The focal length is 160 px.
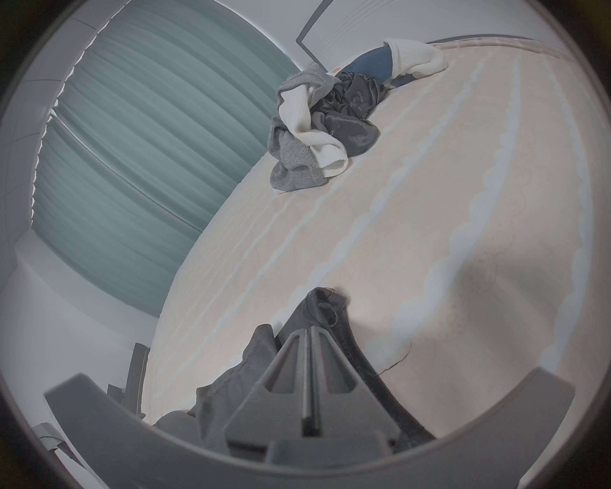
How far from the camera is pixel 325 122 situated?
21.2 centimetres

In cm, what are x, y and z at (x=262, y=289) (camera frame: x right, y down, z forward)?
(-5.1, 5.4, 19.0)

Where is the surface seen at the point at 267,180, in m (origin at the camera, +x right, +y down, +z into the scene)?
(-0.114, -0.193, 0.475)

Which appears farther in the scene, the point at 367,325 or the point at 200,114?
the point at 200,114

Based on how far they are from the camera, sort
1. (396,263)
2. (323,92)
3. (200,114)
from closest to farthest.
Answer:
(396,263) → (323,92) → (200,114)

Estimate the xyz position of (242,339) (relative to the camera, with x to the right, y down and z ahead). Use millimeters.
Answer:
(-72, 109, 167)

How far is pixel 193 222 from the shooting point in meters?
1.410

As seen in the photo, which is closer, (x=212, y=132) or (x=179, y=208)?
(x=212, y=132)

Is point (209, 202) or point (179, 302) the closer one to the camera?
point (179, 302)

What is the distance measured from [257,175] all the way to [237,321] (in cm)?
64.8

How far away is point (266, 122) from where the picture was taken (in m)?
1.232

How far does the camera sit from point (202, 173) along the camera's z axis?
4.104 ft

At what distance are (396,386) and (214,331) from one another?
0.255m

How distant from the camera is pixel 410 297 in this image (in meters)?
0.085

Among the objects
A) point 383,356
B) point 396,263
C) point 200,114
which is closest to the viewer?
point 383,356

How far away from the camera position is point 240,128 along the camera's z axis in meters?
1.191

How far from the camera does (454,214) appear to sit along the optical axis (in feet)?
0.282

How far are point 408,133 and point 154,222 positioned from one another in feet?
6.421

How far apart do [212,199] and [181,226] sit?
432 mm

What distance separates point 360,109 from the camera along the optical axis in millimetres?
243

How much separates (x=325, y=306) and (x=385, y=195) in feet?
0.357

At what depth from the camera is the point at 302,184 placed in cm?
24.8

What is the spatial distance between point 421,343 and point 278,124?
0.367 metres
